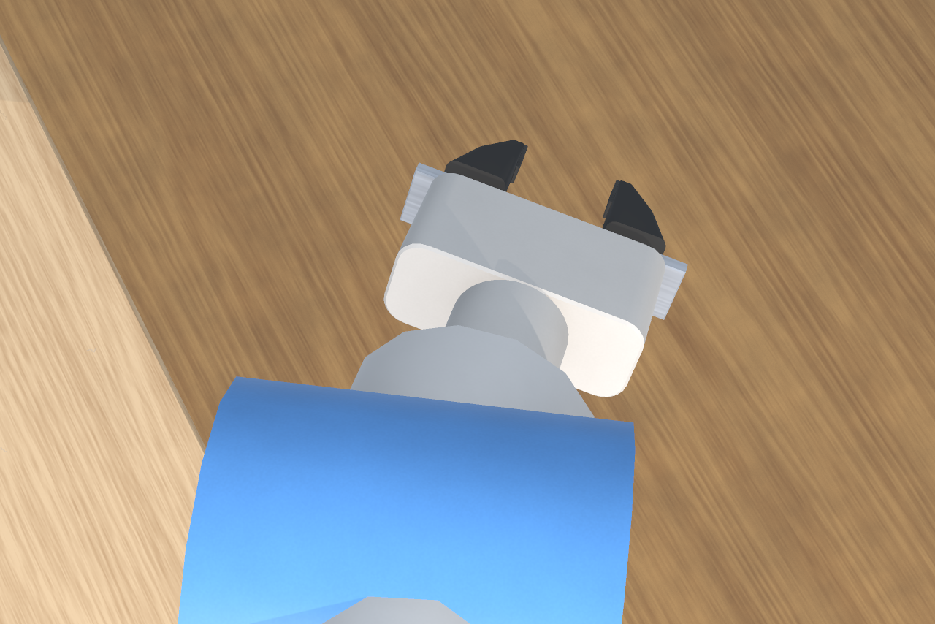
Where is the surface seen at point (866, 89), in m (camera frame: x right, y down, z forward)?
(0.385, -0.214, 1.783)

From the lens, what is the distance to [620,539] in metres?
0.490

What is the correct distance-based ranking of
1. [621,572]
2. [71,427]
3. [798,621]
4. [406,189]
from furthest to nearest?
[406,189] > [798,621] > [71,427] > [621,572]

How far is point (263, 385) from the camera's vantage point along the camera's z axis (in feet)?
1.750

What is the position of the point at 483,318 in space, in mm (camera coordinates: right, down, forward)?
(5, 2, 605)

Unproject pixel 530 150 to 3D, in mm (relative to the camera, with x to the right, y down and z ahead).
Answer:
(60, -153, 1753)

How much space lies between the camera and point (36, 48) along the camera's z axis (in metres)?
1.793

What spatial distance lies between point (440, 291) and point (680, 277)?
0.297ft

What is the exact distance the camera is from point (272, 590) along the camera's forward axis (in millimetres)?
488

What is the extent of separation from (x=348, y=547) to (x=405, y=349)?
0.307 feet

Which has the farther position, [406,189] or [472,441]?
[406,189]

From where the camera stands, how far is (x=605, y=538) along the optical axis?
19.31 inches

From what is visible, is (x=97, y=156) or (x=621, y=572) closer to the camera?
(x=621, y=572)

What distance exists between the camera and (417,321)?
646mm

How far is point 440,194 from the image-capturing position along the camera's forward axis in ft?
2.130

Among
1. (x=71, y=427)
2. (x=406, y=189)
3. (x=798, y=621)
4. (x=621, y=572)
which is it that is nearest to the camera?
(x=621, y=572)

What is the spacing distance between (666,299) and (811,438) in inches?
39.41

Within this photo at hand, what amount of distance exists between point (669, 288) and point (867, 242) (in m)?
1.091

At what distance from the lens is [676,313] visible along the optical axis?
66.37 inches

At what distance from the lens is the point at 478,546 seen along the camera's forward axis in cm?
48.9

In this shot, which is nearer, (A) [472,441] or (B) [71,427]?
(A) [472,441]

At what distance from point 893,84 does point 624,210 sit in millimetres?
1179

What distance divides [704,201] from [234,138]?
44.8 centimetres
